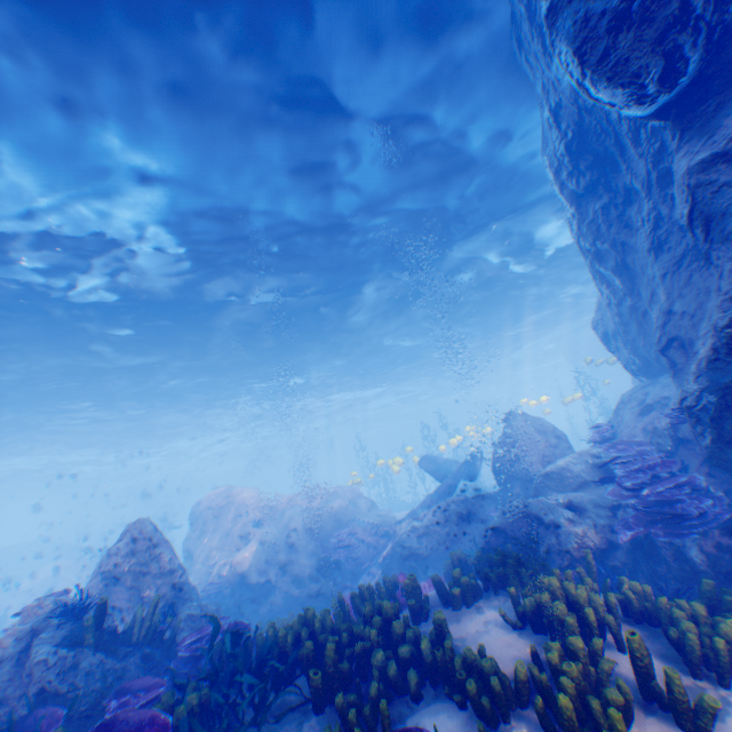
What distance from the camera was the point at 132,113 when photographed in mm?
7898

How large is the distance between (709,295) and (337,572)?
1418cm

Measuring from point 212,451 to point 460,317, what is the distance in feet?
140

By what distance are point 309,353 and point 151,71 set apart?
18265 mm

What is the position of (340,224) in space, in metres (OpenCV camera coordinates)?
(-0.92, -5.04, 13.05)

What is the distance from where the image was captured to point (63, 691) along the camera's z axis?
5.32 meters

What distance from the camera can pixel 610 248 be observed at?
966 cm

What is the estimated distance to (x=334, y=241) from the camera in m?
13.9

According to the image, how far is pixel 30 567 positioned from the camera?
3675 centimetres

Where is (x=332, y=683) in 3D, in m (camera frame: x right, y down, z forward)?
(-0.44, 4.13, 4.76)

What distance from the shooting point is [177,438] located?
3928 cm

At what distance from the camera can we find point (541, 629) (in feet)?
17.0

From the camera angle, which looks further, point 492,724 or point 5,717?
point 5,717

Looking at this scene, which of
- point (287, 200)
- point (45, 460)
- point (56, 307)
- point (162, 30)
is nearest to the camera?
point (162, 30)

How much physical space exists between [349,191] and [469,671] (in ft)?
39.0

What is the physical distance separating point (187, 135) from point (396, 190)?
20.7 ft

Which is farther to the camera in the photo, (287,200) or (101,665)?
(287,200)

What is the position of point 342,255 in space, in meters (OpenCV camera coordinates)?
(-0.95, -4.49, 14.88)

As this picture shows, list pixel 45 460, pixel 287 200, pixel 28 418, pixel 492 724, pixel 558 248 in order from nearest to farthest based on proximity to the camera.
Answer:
1. pixel 492 724
2. pixel 287 200
3. pixel 558 248
4. pixel 28 418
5. pixel 45 460

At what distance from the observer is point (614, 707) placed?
11.8ft

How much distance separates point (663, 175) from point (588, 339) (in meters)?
38.7

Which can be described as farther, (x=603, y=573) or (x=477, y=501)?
(x=477, y=501)

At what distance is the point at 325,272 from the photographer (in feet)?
51.8
